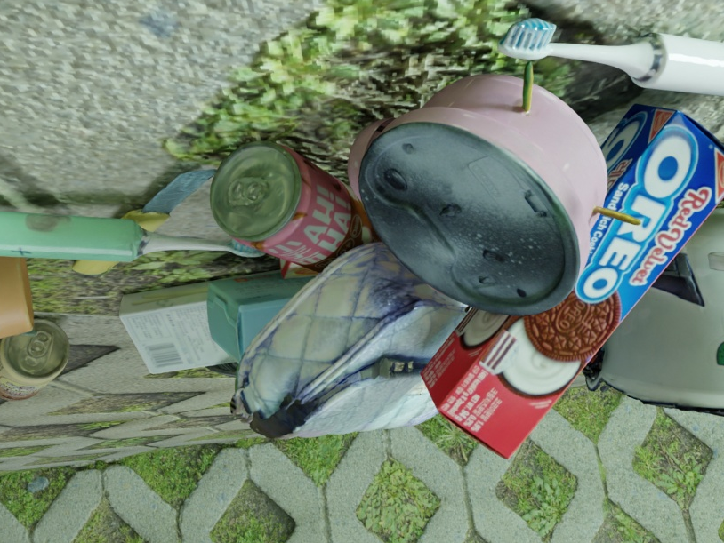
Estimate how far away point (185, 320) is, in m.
0.703
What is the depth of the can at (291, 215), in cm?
49.2
